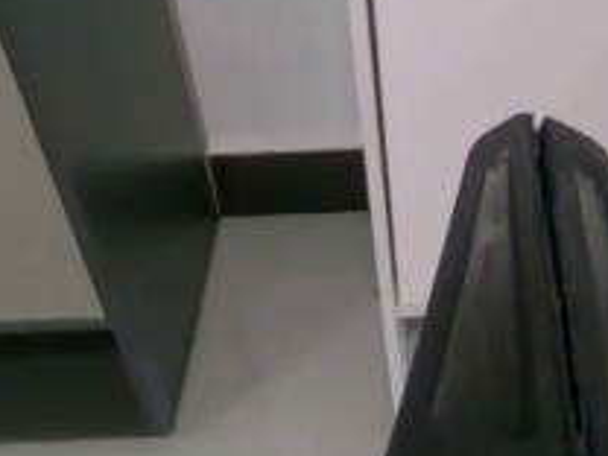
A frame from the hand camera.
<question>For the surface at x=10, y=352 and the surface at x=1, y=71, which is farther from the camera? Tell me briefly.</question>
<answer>The more distant is the surface at x=10, y=352.</answer>
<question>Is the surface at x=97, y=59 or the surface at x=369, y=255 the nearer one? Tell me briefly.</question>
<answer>Looks like the surface at x=97, y=59.</answer>
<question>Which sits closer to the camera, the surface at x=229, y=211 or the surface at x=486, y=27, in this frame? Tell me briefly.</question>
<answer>Should be the surface at x=486, y=27.</answer>
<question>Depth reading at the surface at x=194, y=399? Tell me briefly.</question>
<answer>The camera is 71.5 cm from the surface at x=194, y=399.</answer>
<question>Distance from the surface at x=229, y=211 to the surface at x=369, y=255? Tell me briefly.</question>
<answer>Best guess: 12.9 cm.</answer>
